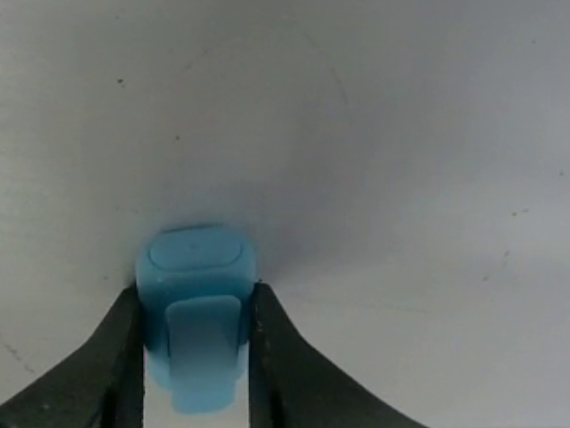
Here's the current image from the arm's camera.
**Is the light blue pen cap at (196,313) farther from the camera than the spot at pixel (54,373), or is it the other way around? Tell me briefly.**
Probably the light blue pen cap at (196,313).

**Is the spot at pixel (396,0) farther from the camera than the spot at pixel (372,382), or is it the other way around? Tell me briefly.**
Probably the spot at pixel (372,382).

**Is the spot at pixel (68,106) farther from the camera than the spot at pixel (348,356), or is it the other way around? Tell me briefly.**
Probably the spot at pixel (348,356).

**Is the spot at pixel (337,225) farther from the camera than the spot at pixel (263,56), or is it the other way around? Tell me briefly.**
Probably the spot at pixel (337,225).

